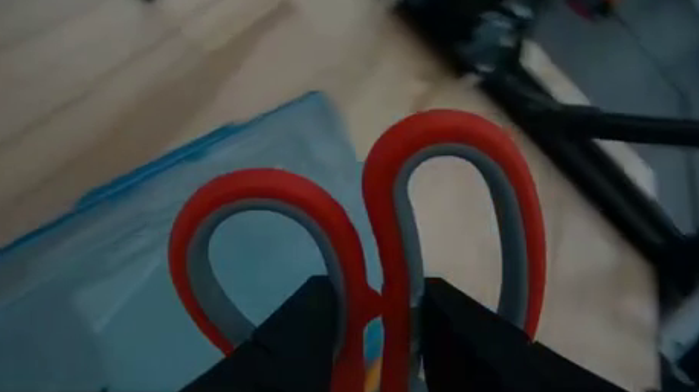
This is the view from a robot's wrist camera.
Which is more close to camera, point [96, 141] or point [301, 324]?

point [301, 324]

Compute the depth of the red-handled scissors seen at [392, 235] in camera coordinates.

9.7 centimetres

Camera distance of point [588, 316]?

43.8 centimetres

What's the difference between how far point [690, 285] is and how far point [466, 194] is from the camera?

11.7 centimetres

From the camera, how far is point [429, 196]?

38.6 centimetres

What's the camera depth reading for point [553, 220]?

47.7 centimetres

